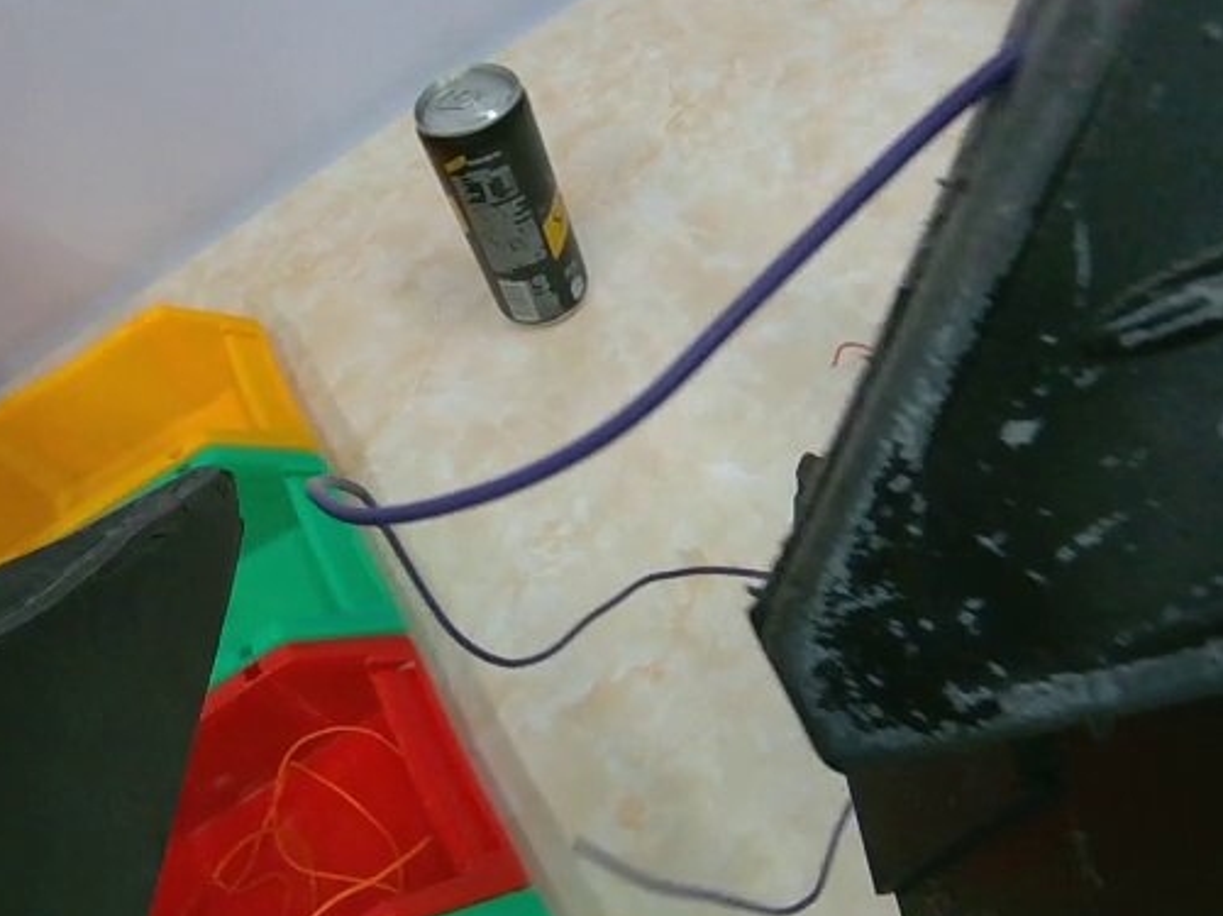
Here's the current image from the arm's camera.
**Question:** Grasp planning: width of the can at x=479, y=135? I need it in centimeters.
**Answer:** 5.4

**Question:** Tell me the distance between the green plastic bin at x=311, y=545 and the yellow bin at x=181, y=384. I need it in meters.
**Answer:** 0.174

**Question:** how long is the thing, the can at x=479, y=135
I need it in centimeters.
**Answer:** 14.9

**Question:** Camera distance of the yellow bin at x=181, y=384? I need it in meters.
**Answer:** 0.582

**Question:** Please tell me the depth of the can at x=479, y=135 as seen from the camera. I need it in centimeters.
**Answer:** 45.0

